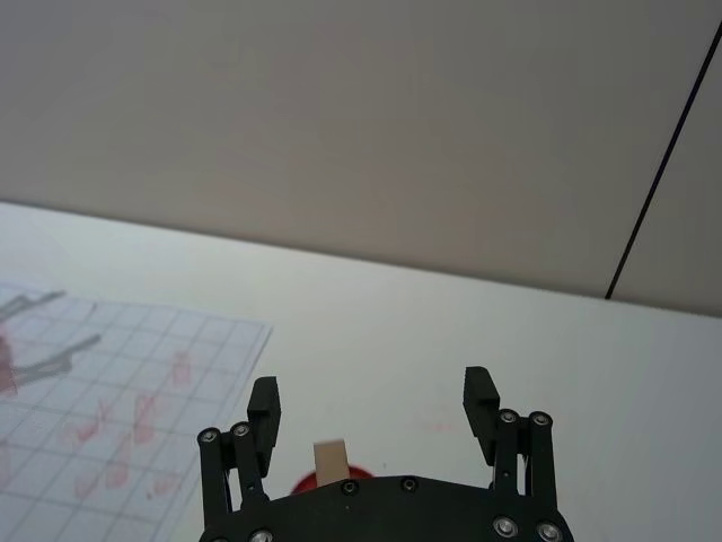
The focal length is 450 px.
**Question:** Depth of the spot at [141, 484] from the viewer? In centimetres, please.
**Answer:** 27.1 centimetres

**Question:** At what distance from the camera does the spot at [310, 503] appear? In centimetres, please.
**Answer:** 10.6 centimetres

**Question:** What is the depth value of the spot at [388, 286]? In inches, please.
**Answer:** 17.3 inches

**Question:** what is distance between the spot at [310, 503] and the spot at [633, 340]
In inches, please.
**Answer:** 15.2 inches

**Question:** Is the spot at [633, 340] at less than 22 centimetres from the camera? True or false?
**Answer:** false

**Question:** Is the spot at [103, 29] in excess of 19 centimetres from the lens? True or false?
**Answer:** true

